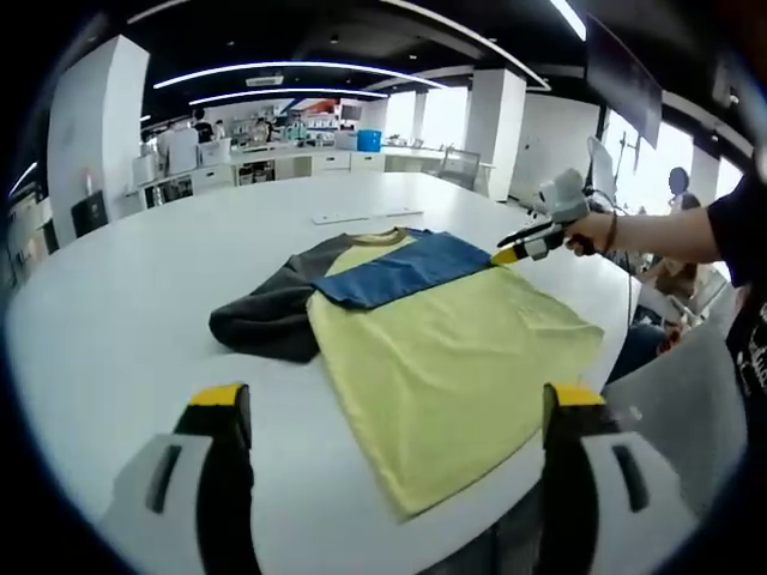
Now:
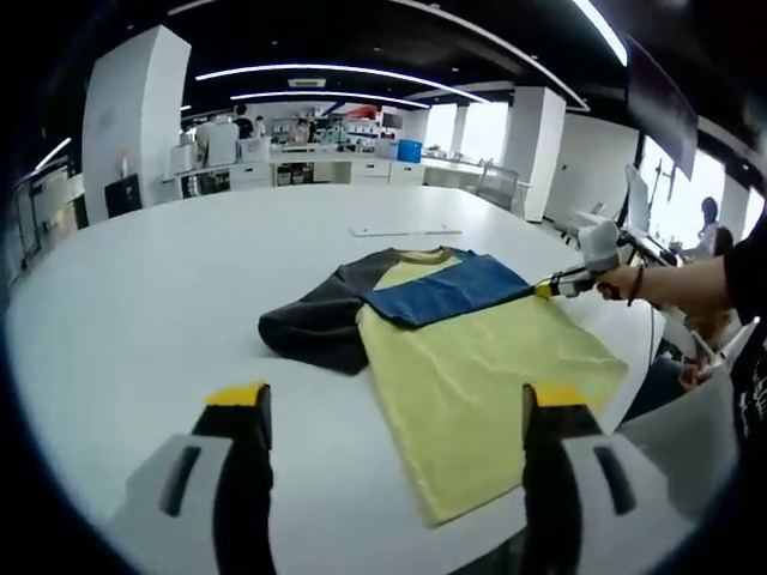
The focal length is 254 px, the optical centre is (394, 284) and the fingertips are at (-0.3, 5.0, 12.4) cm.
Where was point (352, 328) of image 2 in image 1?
[303, 316]
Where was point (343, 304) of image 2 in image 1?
[293, 293]
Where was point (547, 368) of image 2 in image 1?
[515, 340]
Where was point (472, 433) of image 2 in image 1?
[437, 415]
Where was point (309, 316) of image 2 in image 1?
[259, 308]
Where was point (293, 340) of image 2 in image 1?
[244, 333]
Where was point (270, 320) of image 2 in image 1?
[221, 315]
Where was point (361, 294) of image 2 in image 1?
[312, 281]
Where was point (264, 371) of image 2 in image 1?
[219, 368]
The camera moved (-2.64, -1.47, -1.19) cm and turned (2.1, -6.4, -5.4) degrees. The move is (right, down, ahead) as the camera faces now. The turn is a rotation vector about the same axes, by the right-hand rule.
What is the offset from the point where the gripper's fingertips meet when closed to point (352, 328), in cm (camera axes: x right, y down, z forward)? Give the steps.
Match in image 1: (303, 316)
Lens distortion: too large to triangulate
Depth ≈ 30.0 cm
Right of the camera ≈ -5.0 cm
Down from the camera ≈ 5.4 cm
From the fingertips = (right, down, depth) − fingertips = (-5.0, 5.4, 30.0) − (-0.3, 5.0, 12.4) = (-4.7, 0.4, 17.6) cm
Would closing now pinch that exact spot? no
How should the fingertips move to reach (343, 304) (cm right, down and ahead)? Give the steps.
Match in image 1: (293, 293)
Lens distortion: too large to triangulate
Depth ≈ 31.8 cm
Right of the camera = (x − centre x) × depth ÷ focal length = (343 − 394) × 31.8 ÷ 254 = -6.4 cm
Down from the camera = (y − centre y) × depth ÷ focal length = (304 − 284) × 31.8 ÷ 254 = 2.5 cm
From the fingertips = (right, down, depth) − fingertips = (-6.4, 2.5, 31.8) − (-0.3, 5.0, 12.4) = (-6.1, -2.5, 19.4) cm
Would closing now pinch that exact spot? no
